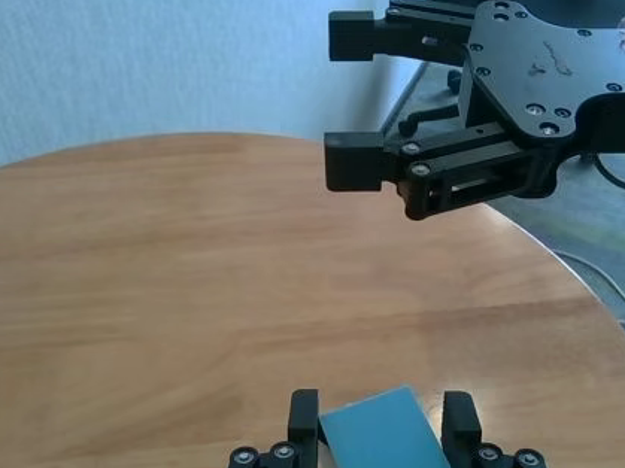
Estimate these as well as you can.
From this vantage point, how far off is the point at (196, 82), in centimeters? approximately 84 cm
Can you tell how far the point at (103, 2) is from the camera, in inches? approximately 25 in
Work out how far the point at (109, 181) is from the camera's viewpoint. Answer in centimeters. approximately 48 cm
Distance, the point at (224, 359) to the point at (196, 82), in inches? approximately 23 in
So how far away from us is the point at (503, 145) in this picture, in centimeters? approximately 18 cm
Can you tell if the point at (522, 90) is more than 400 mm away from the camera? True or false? false
